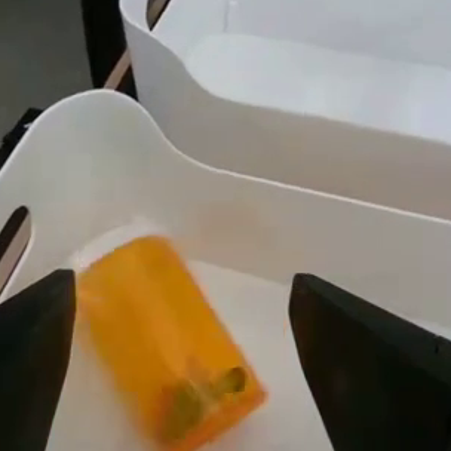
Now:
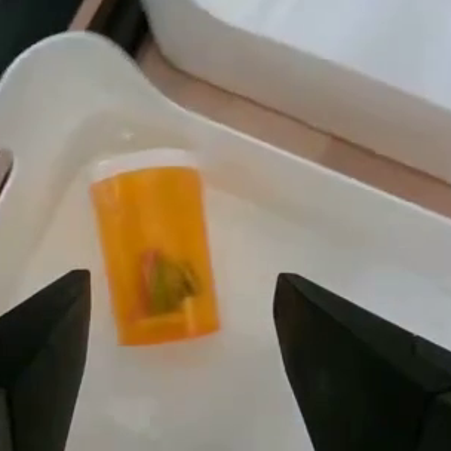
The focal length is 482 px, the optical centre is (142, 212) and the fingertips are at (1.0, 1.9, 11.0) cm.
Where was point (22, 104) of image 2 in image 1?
[44, 160]
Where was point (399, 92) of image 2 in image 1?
[391, 132]
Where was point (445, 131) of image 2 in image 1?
[443, 167]
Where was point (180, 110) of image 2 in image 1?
[189, 161]
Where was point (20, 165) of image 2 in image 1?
[35, 236]
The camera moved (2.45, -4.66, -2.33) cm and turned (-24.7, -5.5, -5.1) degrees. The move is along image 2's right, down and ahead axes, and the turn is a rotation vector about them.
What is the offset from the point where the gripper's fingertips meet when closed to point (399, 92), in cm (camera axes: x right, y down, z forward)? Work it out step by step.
Match in image 1: (391, 132)
Lens distortion: small
Corrected for the turn = (391, 132) rotated by (24.7, 5.5, 5.1) degrees = (526, -95)
Disparity in y = -95 - 92 = -187 px
Pixels from centre = -95 - 212 = -307 px
Depth = (focal length * move down - pixels from centre * move ahead) / disparity = (482 * (-4.66) - (-307) * (-2.33)) / (-187) = (-2246.12 - 715.31) / (-187) = -2961.43 / (-187) = 15.8 cm
Right of the camera = (x - centre x) * depth / focal length = (399 - 142) * 15.8 / 482 = 8.4 cm
Down from the camera = (y - centre y) * depth / focal length = (92 - 212) * 15.8 / 482 = -3.9 cm
From the fingertips = (right, down, depth) - fingertips = (8.4, -3.9, 15.8) - (1.0, 1.9, 11.0) = (7.4, -5.8, 4.8) cm
Between the fingers? no
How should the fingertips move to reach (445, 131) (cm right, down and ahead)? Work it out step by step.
Match in image 1: (443, 167)
Lens distortion: small
Corrected for the turn = (443, 167) rotated by (24.7, 5.5, 5.1) degrees = (576, -41)
Disparity in y = -41 - 131 = -172 px
Pixels from centre = -41 - 212 = -253 px
Depth = (focal length * move down - pixels from centre * move ahead) / disparity = (482 * (-4.66) - (-253) * (-2.33)) / (-172) = (-2246.12 - 589.49) / (-172) = -2835.61 / (-172) = 16.5 cm
Right of the camera = (x - centre x) * depth / focal length = (445 - 142) * 16.5 / 482 = 10.4 cm
Down from the camera = (y - centre y) * depth / focal length = (131 - 212) * 16.5 / 482 = -2.8 cm
From the fingertips = (right, down, depth) - fingertips = (10.4, -2.8, 16.5) - (1.0, 1.9, 11.0) = (9.4, -4.7, 5.5) cm
Between the fingers? no
